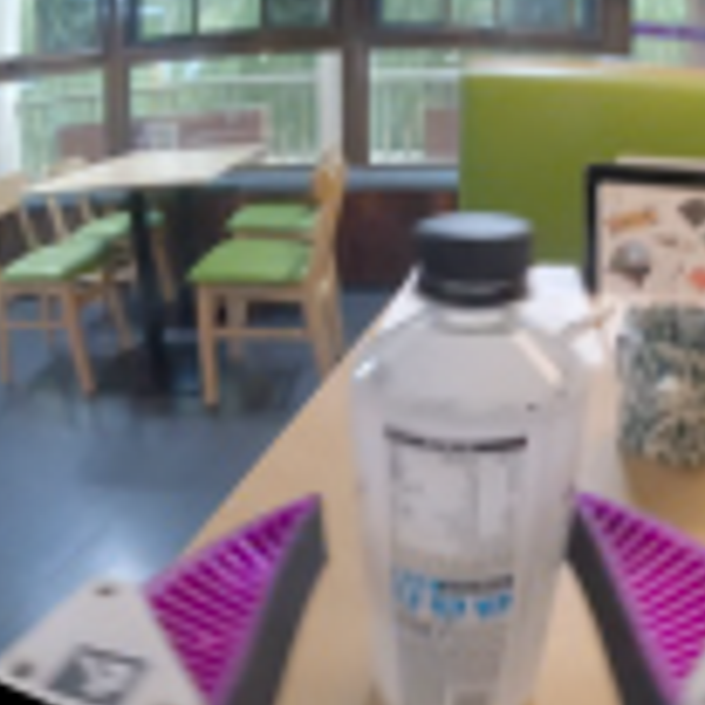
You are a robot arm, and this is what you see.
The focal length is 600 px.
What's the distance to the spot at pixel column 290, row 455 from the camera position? 0.39 m
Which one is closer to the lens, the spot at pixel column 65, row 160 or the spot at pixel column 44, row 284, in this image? the spot at pixel column 44, row 284
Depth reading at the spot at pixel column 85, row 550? 1.35 m
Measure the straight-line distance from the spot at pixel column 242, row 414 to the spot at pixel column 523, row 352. 1.94 m
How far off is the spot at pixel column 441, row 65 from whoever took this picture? 2.84 m
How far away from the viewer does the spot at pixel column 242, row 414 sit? 2.02 m
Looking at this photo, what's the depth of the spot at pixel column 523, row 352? 0.14 m
